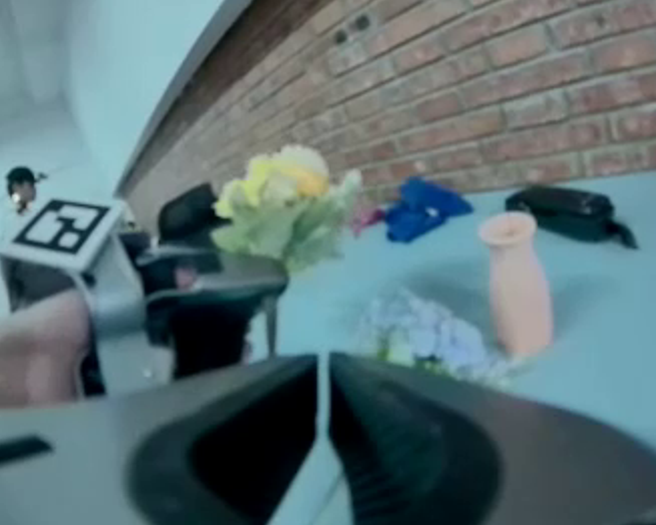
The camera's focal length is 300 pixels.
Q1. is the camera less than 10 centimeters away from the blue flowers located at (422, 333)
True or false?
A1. false

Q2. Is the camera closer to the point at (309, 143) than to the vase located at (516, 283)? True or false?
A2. false

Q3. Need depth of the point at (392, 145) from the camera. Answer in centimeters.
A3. about 67.4 centimeters

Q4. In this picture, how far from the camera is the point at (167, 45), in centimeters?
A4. about 80.0 centimeters

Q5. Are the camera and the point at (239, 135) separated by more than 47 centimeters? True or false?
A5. true

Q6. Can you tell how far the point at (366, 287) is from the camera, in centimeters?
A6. about 49.3 centimeters

